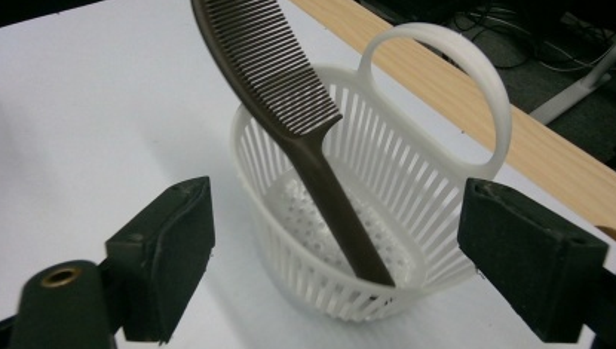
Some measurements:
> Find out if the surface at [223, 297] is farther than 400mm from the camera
nope
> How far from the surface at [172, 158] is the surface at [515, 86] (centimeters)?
Straight line: 147.8cm.
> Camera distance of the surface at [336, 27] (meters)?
Around 0.398m.
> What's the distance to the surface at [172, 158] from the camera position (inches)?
Roughly 10.5in.
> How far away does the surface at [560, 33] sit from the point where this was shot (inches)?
It's 58.8in away.
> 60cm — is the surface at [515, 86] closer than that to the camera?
nope
